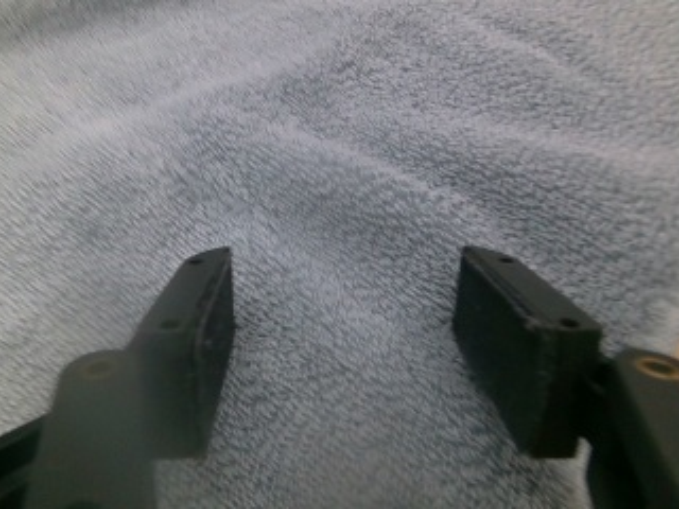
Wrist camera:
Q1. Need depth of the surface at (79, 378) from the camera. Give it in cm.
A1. approx. 6.2 centimeters

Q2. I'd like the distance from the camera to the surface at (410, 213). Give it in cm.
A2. approx. 12.3 centimeters

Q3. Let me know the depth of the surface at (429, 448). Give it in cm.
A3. approx. 11.3 centimeters

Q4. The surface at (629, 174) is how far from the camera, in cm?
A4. approx. 14.0 centimeters

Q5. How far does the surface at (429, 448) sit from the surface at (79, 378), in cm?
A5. approx. 8.3 centimeters

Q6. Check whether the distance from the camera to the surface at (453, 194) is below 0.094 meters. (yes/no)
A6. no

